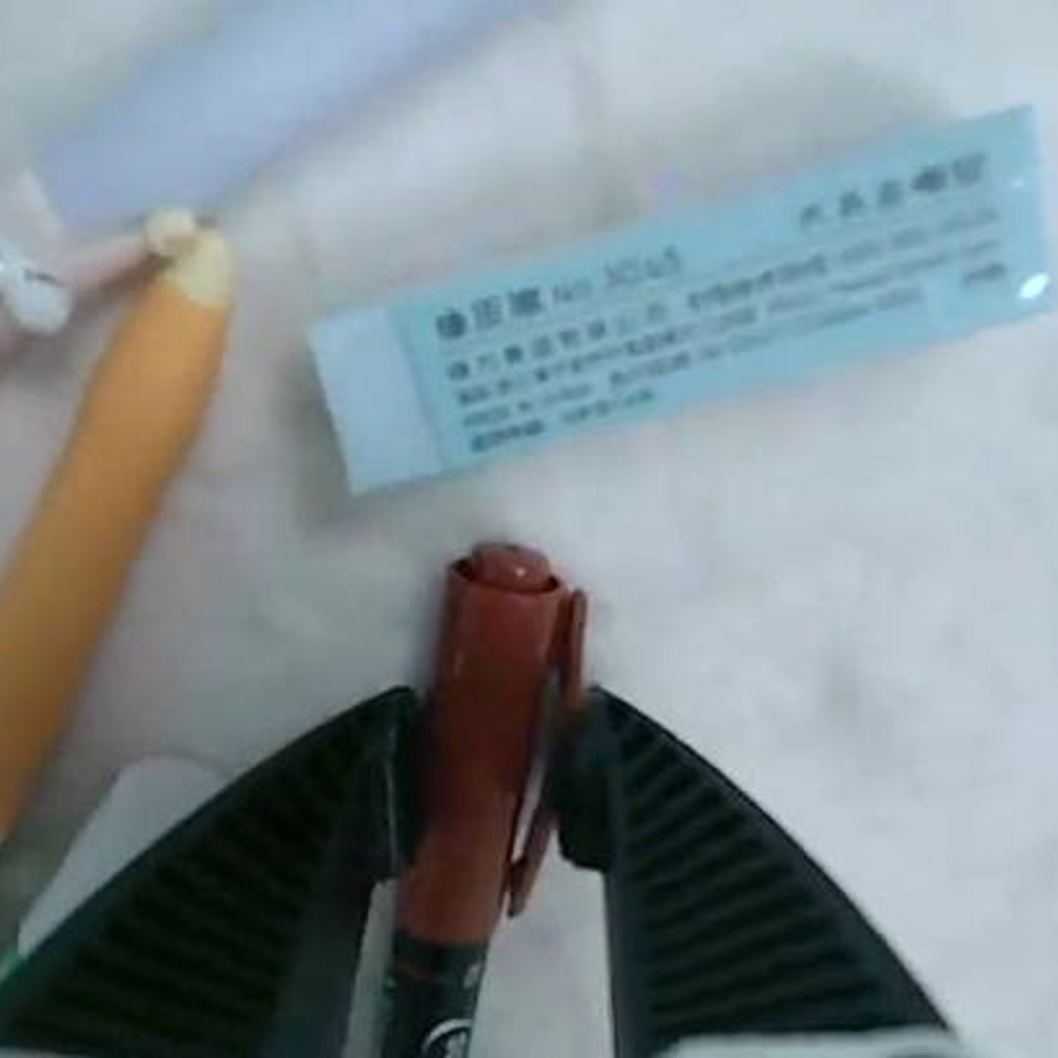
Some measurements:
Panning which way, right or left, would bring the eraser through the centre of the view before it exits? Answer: right
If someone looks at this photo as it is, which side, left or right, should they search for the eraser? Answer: right
